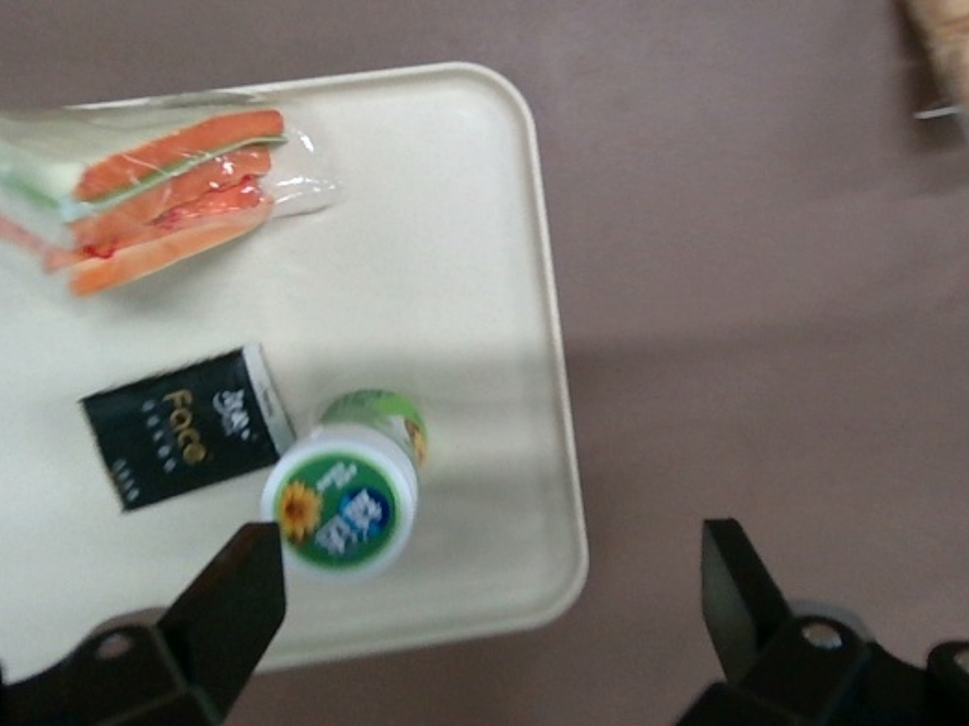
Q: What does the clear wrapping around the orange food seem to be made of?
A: Thin transparent plastic
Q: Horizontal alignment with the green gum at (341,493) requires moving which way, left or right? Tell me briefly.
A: My answer: left.
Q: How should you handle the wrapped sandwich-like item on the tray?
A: Grip it gently to avoid squashing it
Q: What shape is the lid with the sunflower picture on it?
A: Round
